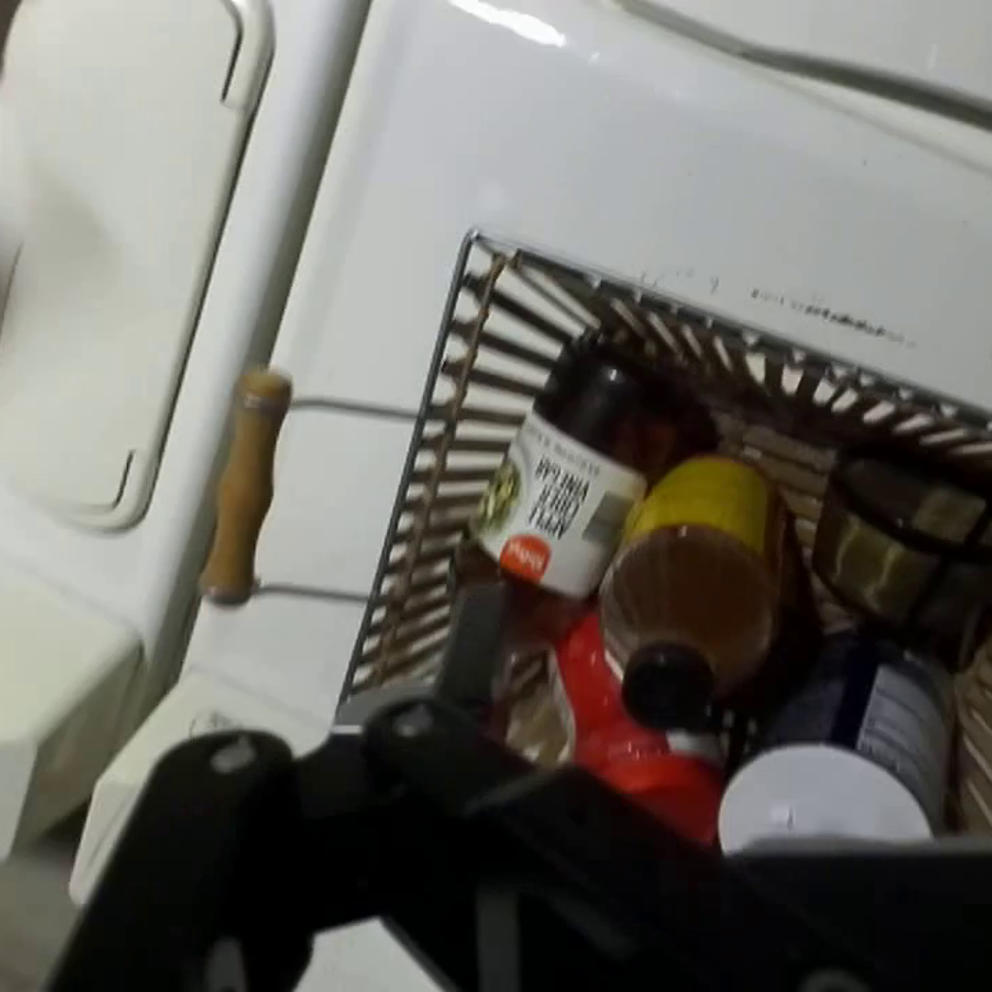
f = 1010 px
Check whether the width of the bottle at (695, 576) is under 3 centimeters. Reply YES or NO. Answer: NO.
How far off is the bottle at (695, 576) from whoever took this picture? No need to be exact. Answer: 37 centimeters.
